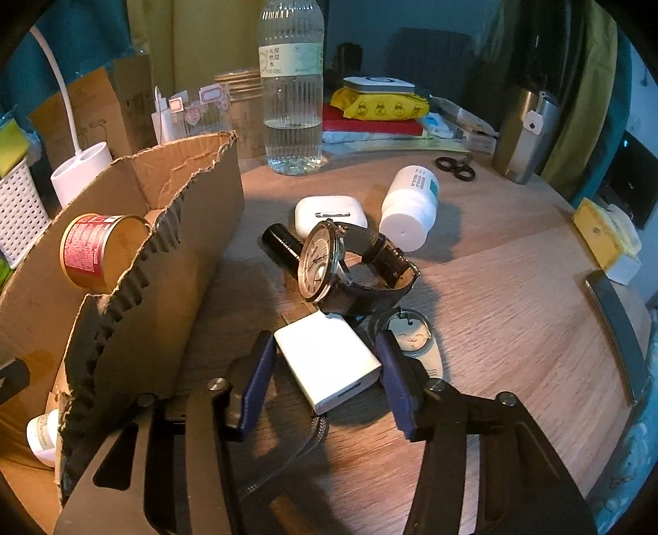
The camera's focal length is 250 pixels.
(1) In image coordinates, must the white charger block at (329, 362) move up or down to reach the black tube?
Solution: Up
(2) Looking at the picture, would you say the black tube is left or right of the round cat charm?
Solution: Left
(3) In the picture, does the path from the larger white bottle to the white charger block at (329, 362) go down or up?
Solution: Down
